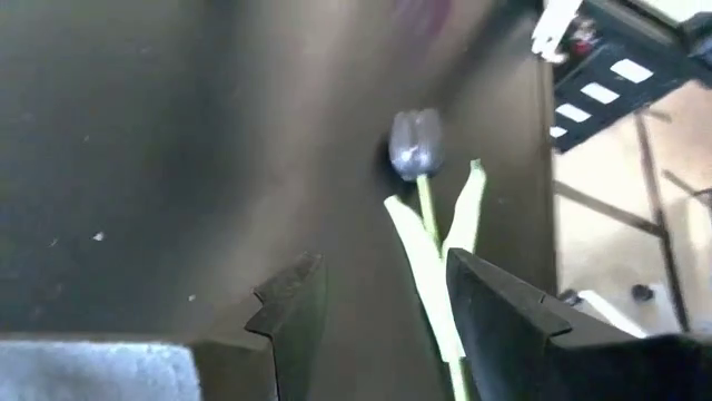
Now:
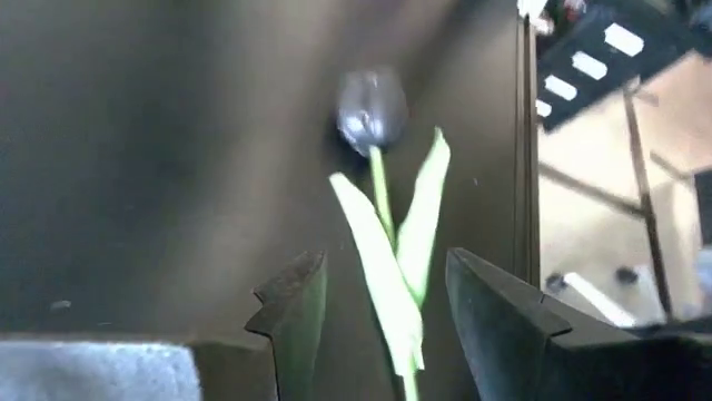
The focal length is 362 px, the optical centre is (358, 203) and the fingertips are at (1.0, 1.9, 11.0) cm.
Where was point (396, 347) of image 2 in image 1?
[441, 340]
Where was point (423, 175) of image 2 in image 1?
[461, 198]
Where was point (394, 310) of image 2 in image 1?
[441, 310]
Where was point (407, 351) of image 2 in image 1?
[452, 342]
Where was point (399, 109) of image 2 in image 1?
[440, 142]
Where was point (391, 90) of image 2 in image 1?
[434, 127]
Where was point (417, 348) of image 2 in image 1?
[460, 339]
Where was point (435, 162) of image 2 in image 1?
[472, 187]
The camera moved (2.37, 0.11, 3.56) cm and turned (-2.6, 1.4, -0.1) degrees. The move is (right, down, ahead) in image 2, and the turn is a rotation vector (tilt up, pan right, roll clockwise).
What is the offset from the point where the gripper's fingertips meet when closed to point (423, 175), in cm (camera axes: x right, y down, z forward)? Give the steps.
In image 1: (461, 198)
Lens distortion: small
Corrected for the turn = (461, 198) rotated by (2.6, -1.4, 0.1) degrees = (452, 182)
Shift in x = 452 - 423 = 29 px
Pixels from centre = 452 - 358 = 94 px
Depth = (focal length · move right - pixels from centre · move ahead) / shift = (362 · 2.37 - 94 · 3.56) / 29 = (857.94 - 334.64) / 29 = 523.3 / 29 = 18.0 cm
Right of the camera = (x - centre x) · depth / focal length = (423 - 358) · 18.0 / 362 = 3.2 cm
Down from the camera = (y - centre y) · depth / focal length = (175 - 203) · 18.0 / 362 = -1.4 cm
From the fingertips = (right, down, depth) - fingertips = (3.2, -1.4, 18.0) - (1.0, 1.9, 11.0) = (2.2, -3.3, 7.0) cm
Would closing now pinch that exact spot? no
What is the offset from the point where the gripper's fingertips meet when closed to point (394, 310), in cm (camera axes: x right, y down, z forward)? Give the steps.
In image 1: (441, 310)
Lens distortion: small
Corrected for the turn = (441, 310) rotated by (2.6, -1.4, 0.1) degrees = (431, 292)
Shift in x = 431 - 394 = 37 px
Pixels from centre = 431 - 358 = 73 px
Depth = (focal length · move right - pixels from centre · move ahead) / shift = (362 · 2.37 - 73 · 3.56) / 37 = (857.94 - 259.88) / 37 = 598.06 / 37 = 16.2 cm
Right of the camera = (x - centre x) · depth / focal length = (394 - 358) · 16.2 / 362 = 1.6 cm
Down from the camera = (y - centre y) · depth / focal length = (310 - 203) · 16.2 / 362 = 4.8 cm
From the fingertips = (right, down, depth) - fingertips = (1.6, 4.8, 16.2) - (1.0, 1.9, 11.0) = (0.6, 2.9, 5.2) cm
Would closing now pinch that exact spot? no
